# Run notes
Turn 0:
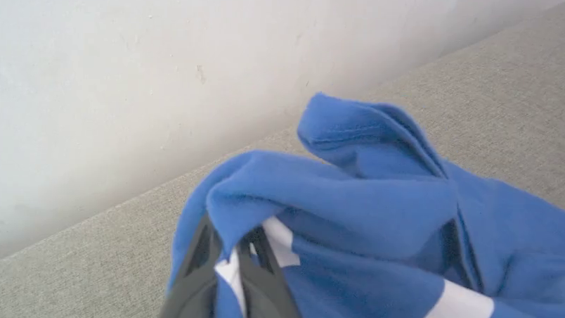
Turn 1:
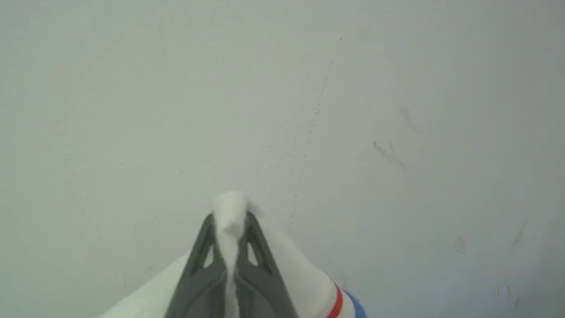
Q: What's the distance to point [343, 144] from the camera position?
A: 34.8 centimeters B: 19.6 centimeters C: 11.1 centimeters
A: B: 19.6 centimeters
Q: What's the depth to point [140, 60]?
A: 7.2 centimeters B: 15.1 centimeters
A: B: 15.1 centimeters
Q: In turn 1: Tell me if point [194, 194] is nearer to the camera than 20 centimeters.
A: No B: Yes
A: B: Yes
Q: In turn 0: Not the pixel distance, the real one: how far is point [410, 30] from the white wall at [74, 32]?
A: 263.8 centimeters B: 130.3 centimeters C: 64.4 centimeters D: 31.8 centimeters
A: D: 31.8 centimeters
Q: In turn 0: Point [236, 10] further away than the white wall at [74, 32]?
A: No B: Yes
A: B: Yes
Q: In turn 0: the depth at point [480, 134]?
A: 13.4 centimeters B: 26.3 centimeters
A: B: 26.3 centimeters
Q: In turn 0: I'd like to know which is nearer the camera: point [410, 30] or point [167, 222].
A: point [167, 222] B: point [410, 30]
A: A: point [167, 222]
